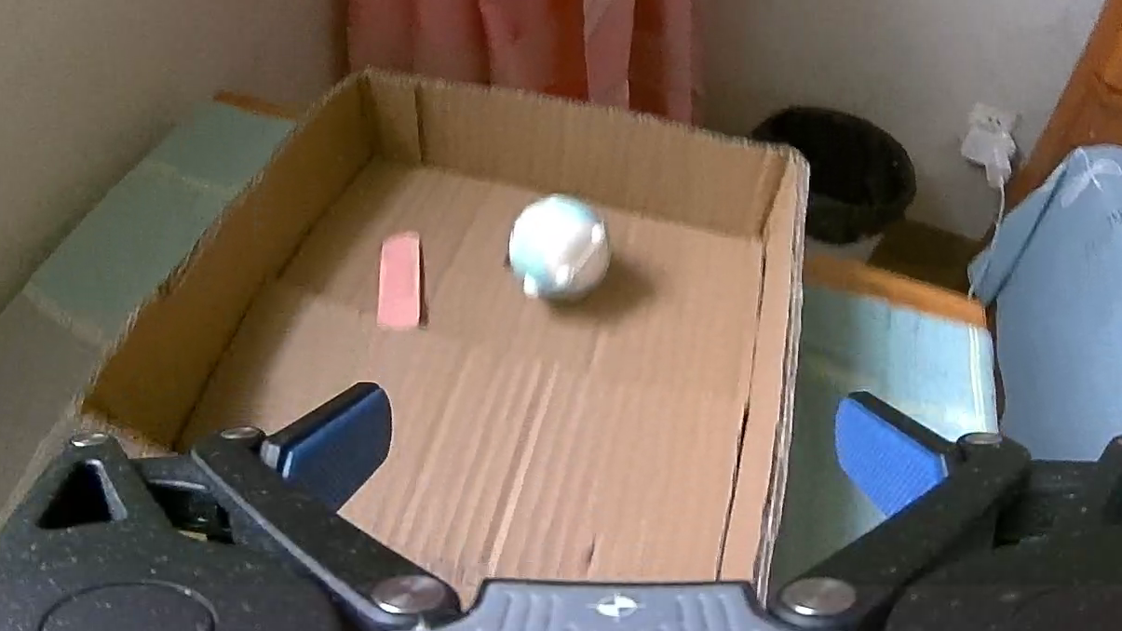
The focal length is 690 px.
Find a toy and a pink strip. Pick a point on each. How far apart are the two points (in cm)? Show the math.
Toy: at (559, 259), depth ≈ 31.4 cm
Pink strip: at (399, 282), depth ≈ 33.7 cm
Difference in the image plane ≈ 8.4 cm
Depth difference = 33.7 − 31.4 = 2.3 cm
Straight-line distance = √(difference in the image plane² + depth difference²) = √(8.4² + 2.3²) = 8.7 cm
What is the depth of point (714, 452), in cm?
28.9
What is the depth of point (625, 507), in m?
0.267
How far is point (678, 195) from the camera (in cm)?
38.5
